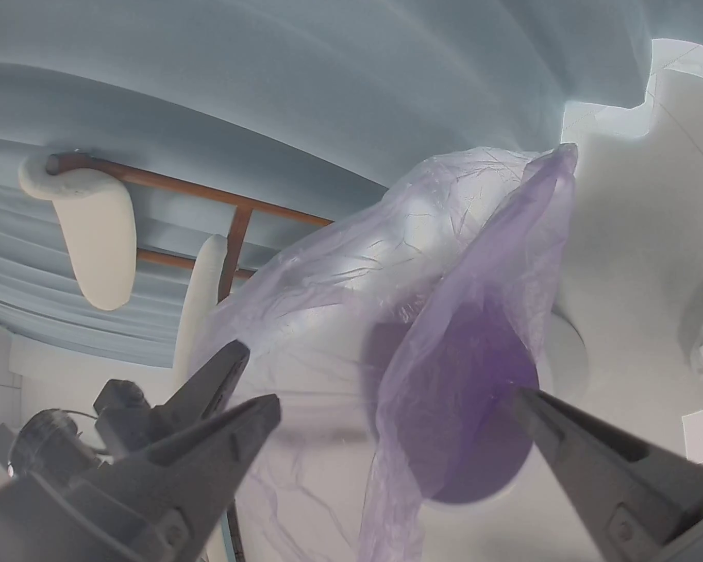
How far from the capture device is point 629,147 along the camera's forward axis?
229 mm

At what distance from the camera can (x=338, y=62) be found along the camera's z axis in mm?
281

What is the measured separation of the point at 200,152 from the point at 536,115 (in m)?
0.497

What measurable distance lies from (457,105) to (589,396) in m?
0.439

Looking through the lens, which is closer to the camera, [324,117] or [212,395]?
[212,395]

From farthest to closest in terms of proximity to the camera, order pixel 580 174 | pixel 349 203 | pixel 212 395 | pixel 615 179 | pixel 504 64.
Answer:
1. pixel 349 203
2. pixel 580 174
3. pixel 615 179
4. pixel 504 64
5. pixel 212 395

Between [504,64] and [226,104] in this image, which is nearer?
[504,64]

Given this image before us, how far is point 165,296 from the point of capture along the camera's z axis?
0.774 metres

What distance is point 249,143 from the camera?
1.357 feet

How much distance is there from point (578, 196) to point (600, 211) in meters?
0.046

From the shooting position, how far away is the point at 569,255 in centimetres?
31.1

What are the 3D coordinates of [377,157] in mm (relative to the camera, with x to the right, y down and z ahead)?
(34, -184, 375)

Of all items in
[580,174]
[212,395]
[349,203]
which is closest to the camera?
[212,395]

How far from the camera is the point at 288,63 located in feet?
0.878

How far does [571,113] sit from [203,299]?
62.0 cm

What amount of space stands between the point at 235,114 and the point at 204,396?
30.7 cm

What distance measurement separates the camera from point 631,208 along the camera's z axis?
0.759ft

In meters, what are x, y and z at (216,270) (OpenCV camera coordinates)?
(-0.191, -0.013, 0.363)

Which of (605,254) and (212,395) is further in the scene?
(605,254)

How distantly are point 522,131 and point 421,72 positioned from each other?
158 mm

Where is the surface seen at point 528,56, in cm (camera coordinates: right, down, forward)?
(20.8, -28.3, 21.8)

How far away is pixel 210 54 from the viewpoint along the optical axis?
0.235 m

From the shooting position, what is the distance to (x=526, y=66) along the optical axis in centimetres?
22.3
